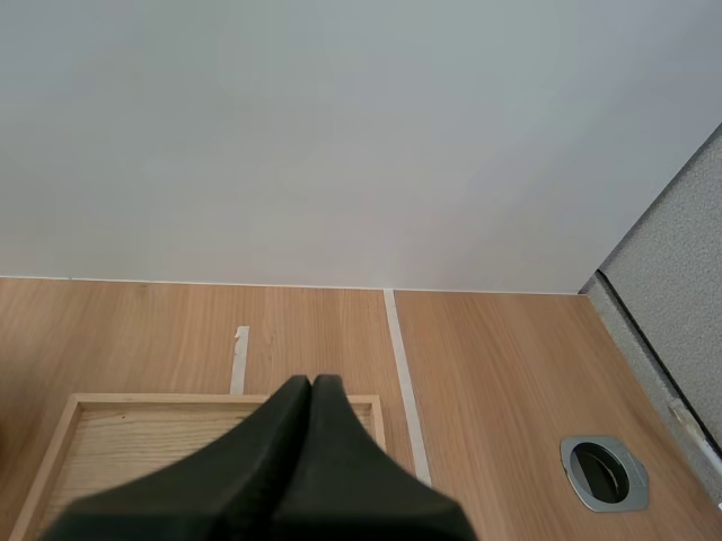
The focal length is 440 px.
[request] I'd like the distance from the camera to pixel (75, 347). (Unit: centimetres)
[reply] Approx. 41.1 centimetres.
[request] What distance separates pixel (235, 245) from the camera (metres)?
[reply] Approx. 0.451 metres.
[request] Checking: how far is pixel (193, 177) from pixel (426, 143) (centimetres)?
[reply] Approx. 20.7 centimetres.
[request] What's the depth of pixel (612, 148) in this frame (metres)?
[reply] Approx. 0.400 metres.
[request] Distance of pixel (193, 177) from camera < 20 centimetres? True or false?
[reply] False.
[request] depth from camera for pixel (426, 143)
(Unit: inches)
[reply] Approx. 14.9 inches.
